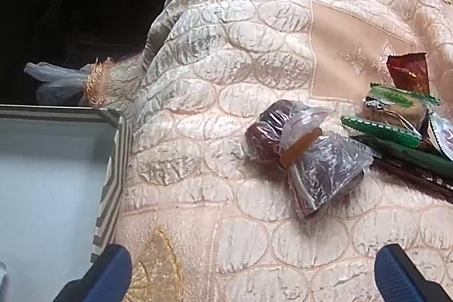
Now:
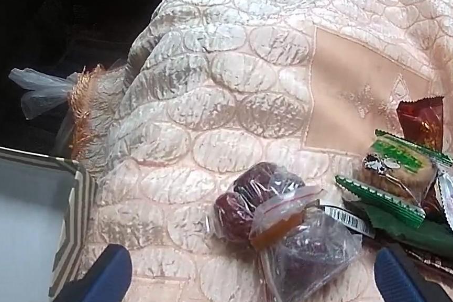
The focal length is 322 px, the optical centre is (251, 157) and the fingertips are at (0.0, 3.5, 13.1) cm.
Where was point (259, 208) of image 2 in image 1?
[284, 127]
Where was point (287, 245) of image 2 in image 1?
[313, 152]
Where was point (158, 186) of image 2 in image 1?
[193, 127]
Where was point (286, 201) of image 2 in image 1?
[307, 115]
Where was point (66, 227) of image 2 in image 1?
[112, 164]
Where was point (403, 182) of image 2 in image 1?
[399, 114]
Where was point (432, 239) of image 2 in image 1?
[431, 158]
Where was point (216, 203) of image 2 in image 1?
[246, 132]
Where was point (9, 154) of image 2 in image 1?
[50, 114]
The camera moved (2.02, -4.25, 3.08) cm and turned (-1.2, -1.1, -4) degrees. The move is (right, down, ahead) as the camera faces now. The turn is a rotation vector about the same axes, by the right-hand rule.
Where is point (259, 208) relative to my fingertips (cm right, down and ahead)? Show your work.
Same point in image 1: (284, 127)
Lens distortion: small
With the camera's turn undone = (284, 127) rotated by (1.2, 1.1, 4) degrees = (293, 123)
Parallax in y = 123 − 208 = -85 px
Pixels from centre = 123 − 157 = -34 px
Depth = (focal length × move down − pixels from centre × move ahead) ÷ parallax = (322 × (-4.25) − (-34) × 3.08) ÷ (-85) = (-1368.5 − (-104.72)) ÷ (-85) = -1263.78 ÷ (-85) = 14.9 cm
Right of the camera = (x − centre x) × depth ÷ focal length = (259 − 251) × 14.9 ÷ 322 = 0.4 cm
Down from the camera = (y − centre y) × depth ÷ focal length = (208 − 157) × 14.9 ÷ 322 = 2.4 cm
From the fingertips = (right, down, depth) − fingertips = (0.4, 2.4, 14.9) − (0.0, 3.5, 13.1) = (0.4, -1.1, 1.8) cm
If I closed now, would that point be between the fingertips? no
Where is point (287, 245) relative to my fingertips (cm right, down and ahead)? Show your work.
Same point in image 1: (313, 152)
Lens distortion: small
With the camera's turn undone = (313, 152) rotated by (1.2, 1.1, 4) degrees = (320, 150)
Parallax in y = 150 − 245 = -95 px
Pixels from centre = 150 − 157 = -7 px
Depth = (focal length × move down − pixels from centre × move ahead) ÷ parallax = (322 × (-4.25) − (-7) × 3.08) ÷ (-95) = (-1368.5 − (-21.56)) ÷ (-95) = -1346.94 ÷ (-95) = 14.2 cm
Right of the camera = (x − centre x) × depth ÷ focal length = (287 − 251) × 14.2 ÷ 322 = 1.6 cm
Down from the camera = (y − centre y) × depth ÷ focal length = (245 − 157) × 14.2 ÷ 322 = 3.9 cm
From the fingertips = (right, down, depth) − fingertips = (1.6, 3.9, 14.2) − (0.0, 3.5, 13.1) = (1.6, 0.4, 1.1) cm
If I closed now, would that point be between the fingertips? maybe
